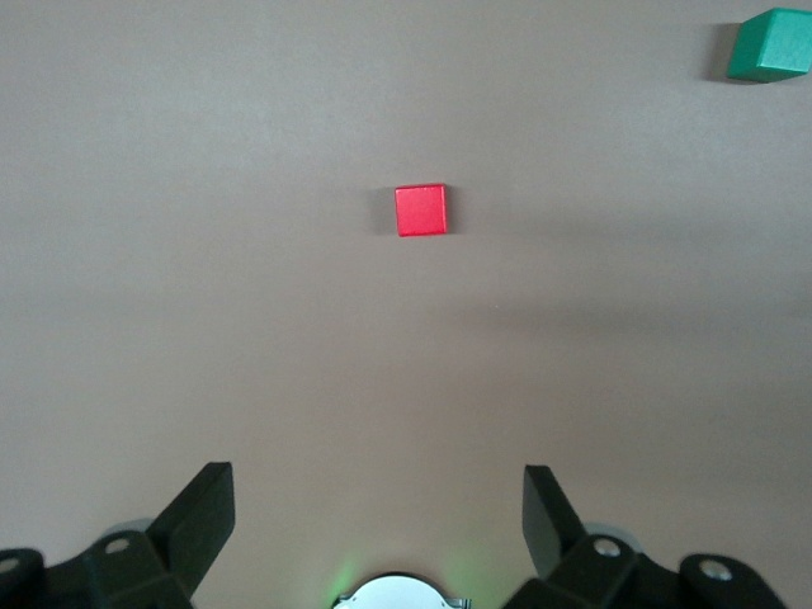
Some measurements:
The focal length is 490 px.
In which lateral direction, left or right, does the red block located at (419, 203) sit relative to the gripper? Right.
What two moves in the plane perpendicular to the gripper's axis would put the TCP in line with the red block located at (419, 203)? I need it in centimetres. Right: 1.9 cm, up: 14.0 cm.
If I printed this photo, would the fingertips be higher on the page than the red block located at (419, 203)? No.
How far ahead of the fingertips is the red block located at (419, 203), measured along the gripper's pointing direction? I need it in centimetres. Roughly 34.5 cm.
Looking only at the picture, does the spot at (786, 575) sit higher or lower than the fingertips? Lower.
